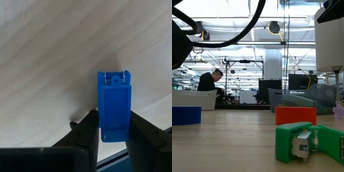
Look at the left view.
A string stretched from the small blue stapler remover at (114, 105) to the spot at pixel (142, 63) would measure 2.9 cm.
Of the spot at pixel (145, 130) and the spot at pixel (6, 161), nearest the camera position is the spot at pixel (6, 161).
The straight-line distance between the spot at pixel (165, 21) and the spot at pixel (91, 153) is 7.2 cm.
Measured from the camera, the small blue stapler remover at (114, 105) is 8.1 cm away.
A straight line from the spot at pixel (145, 99) to the spot at pixel (79, 128) would be 5.3 cm long.
From where the picture was taken, the spot at pixel (145, 99) is about 10.3 cm away.
